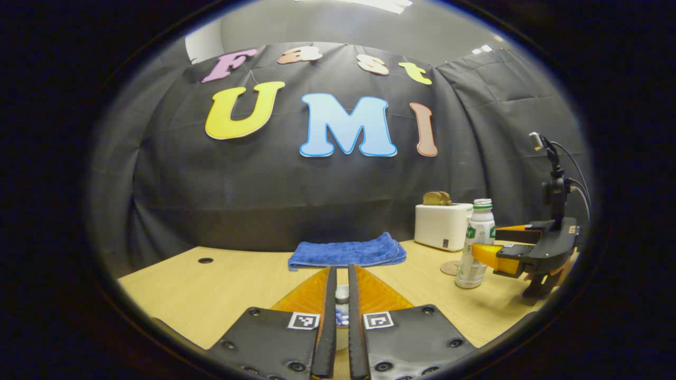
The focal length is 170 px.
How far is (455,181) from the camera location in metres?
0.686

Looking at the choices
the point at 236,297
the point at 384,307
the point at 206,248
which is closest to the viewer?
the point at 384,307

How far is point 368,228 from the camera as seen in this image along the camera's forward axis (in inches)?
24.23

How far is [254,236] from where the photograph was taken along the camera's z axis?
54.8 centimetres

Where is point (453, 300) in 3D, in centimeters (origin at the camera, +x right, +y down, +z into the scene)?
(21.6, 22.7, 20.1)

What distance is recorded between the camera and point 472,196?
0.696m

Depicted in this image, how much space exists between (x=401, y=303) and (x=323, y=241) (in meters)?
0.539

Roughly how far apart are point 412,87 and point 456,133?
14.78 inches

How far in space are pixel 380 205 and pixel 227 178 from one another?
583 mm

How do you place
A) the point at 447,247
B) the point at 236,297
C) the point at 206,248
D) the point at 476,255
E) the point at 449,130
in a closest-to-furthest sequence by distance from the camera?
1. the point at 476,255
2. the point at 236,297
3. the point at 447,247
4. the point at 206,248
5. the point at 449,130

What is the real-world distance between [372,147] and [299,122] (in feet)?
0.983

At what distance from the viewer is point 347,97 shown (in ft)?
2.013

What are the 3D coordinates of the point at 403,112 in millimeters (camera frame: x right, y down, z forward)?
(298, -439, 658)

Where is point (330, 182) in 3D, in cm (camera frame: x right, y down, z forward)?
(-3.1, -5.0, 58.5)

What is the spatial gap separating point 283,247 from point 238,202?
0.810 feet

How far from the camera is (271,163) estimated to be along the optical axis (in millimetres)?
550

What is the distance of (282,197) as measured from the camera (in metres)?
0.554

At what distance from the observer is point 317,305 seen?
0.078 metres

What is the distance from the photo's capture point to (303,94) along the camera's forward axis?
1.907ft

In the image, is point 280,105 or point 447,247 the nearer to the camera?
point 447,247

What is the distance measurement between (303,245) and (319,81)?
78.9 centimetres

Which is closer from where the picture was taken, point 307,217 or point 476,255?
point 476,255

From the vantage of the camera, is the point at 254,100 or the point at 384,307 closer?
the point at 384,307
